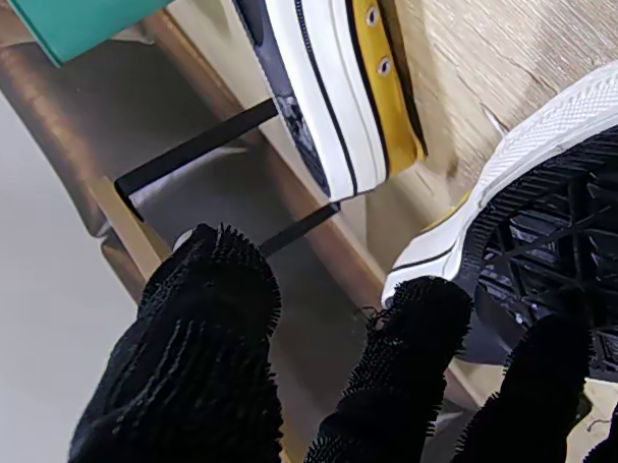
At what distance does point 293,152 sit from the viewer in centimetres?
64.8

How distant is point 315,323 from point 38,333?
0.899 ft

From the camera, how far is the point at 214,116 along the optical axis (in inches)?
28.25

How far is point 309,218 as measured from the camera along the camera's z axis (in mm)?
570

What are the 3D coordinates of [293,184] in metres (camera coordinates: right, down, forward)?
(-0.014, -0.055, 0.671)

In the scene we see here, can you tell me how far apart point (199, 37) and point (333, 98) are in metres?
0.50

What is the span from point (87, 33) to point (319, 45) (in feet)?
1.29

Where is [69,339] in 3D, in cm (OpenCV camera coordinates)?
(-23.4, 10.8, 62.5)

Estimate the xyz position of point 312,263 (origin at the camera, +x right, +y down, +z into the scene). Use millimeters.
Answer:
(7, 35, 631)

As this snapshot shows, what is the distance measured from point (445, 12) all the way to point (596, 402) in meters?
0.21

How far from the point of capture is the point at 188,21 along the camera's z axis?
2.292 ft

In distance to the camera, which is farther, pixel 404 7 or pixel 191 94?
pixel 191 94

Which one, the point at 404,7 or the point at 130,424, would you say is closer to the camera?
the point at 130,424

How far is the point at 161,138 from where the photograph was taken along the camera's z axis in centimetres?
71.3

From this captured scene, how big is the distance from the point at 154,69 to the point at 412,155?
53.8 cm

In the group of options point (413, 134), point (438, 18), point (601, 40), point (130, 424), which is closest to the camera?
point (130, 424)

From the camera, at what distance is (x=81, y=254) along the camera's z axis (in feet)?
2.17

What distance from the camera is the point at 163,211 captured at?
0.67 meters

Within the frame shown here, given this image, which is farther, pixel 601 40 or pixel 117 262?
pixel 117 262

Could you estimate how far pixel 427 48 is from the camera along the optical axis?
0.797 feet

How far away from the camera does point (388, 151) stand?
277 millimetres

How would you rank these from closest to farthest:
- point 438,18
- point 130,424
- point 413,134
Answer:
point 130,424
point 438,18
point 413,134

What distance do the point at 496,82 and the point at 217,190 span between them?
496 mm
